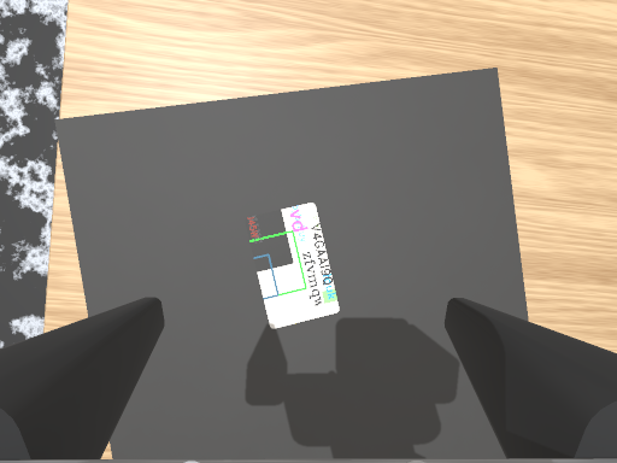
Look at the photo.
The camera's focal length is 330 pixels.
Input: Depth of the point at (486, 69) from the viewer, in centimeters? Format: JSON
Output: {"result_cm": 26}
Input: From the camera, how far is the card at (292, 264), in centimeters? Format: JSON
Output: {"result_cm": 25}
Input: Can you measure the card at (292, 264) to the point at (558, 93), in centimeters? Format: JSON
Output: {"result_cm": 25}
